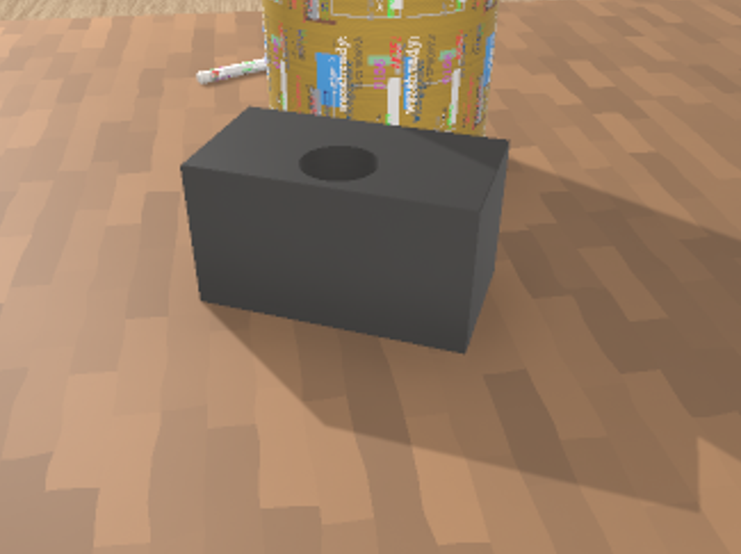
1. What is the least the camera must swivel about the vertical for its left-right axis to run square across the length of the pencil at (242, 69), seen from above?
Approximately 55 deg
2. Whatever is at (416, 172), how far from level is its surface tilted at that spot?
Approximately 0 deg
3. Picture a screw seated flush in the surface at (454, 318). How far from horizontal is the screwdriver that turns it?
Approximately 0 deg
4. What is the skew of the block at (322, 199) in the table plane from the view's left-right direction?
Approximately 17 deg
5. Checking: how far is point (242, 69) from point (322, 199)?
Approximately 0.345 m
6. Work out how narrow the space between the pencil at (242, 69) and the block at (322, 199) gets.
Approximately 0.233 m
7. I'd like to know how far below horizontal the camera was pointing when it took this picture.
Approximately 34 deg
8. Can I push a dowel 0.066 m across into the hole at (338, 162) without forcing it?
Nope
